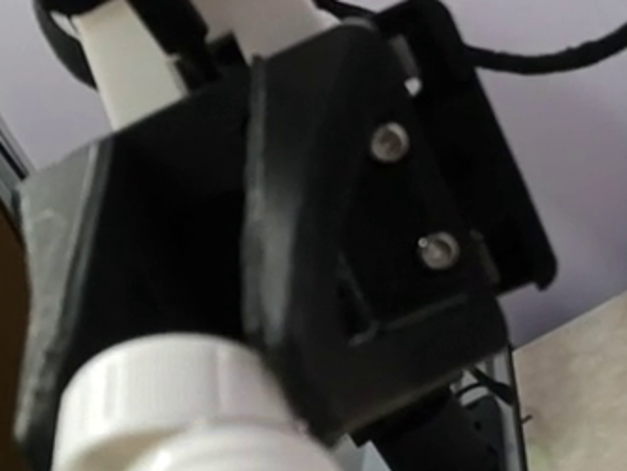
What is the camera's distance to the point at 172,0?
18.7 centimetres

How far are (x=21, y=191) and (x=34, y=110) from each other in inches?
26.83

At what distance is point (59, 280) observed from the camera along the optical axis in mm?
143

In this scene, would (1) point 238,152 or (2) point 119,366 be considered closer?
(2) point 119,366

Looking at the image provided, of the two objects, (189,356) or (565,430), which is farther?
(565,430)

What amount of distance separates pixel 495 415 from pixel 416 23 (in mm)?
536

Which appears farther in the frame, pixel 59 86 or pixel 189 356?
pixel 59 86

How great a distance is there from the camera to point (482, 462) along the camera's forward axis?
0.62 m

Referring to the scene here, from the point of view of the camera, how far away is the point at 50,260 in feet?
0.49

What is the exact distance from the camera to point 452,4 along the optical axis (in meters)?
0.76

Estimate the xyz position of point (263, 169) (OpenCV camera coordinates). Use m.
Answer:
(-0.007, -0.010, 0.140)

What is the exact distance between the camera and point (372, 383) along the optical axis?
0.13 m

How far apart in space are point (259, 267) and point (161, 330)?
4.7 centimetres

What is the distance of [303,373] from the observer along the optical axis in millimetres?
111

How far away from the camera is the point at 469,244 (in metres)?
0.17

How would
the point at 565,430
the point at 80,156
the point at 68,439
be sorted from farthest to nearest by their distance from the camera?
the point at 565,430, the point at 80,156, the point at 68,439

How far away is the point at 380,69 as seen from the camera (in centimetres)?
16.7

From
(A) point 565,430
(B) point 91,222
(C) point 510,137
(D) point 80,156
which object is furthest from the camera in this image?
(C) point 510,137

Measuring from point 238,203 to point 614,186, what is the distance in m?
0.65

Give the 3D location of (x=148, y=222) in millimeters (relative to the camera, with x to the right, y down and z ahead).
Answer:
(-31, -2, 177)

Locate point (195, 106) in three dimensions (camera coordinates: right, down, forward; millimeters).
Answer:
(-22, -24, 177)

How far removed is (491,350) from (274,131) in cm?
5.5
